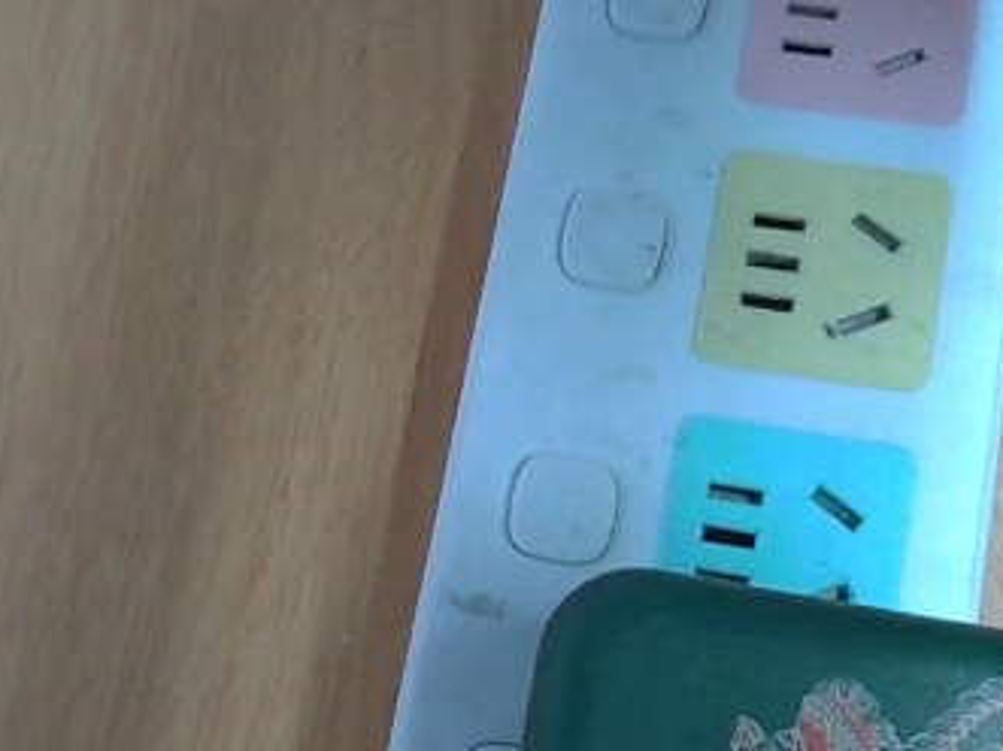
Please state which is bigger in real life, the yellow socket at (822, 267) or the small white button. Answer: yellow socket
To land on the pink socket at (862, 31), should the small white button move up or down on screen? Answer: up
Looking through the camera, how would the yellow socket at (822, 267) have to move, left/right, up/down and forward/back, to end up at the white power strip at (513, 328)? In centimetres, please. A rough figure will do. Positive means right and down and forward. Answer: (-5, 1, 0)
